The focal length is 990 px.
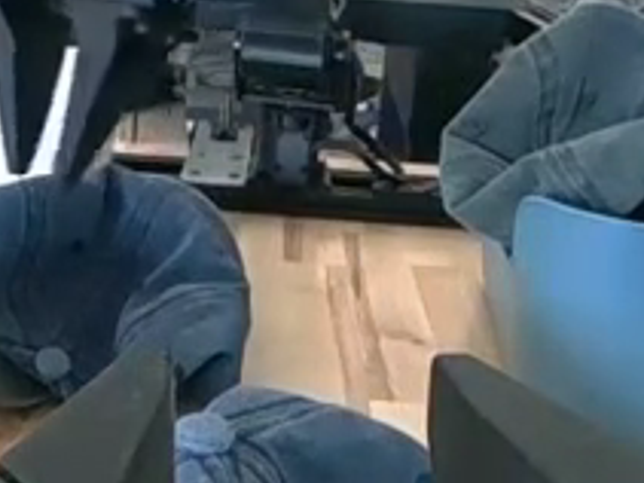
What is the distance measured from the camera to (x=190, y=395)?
1.533ft

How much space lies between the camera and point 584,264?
1.513 ft

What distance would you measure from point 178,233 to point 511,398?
1.419ft

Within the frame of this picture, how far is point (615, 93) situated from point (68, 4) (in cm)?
29.3

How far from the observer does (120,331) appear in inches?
19.03

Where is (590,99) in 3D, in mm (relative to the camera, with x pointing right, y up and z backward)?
(138, 74, -527)

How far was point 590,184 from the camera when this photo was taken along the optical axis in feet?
1.56

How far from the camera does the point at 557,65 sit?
524 millimetres

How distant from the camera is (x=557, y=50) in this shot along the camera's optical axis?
1.718 feet

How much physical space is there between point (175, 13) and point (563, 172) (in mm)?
205

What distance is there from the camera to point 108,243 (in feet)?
1.66

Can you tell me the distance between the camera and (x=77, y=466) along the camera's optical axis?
7.4cm

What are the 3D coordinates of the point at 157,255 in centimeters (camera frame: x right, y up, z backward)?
(-8.7, -0.7, -50.9)

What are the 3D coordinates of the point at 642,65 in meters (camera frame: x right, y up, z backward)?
(0.164, 0.091, -0.525)

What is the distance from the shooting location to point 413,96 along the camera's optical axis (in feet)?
3.47
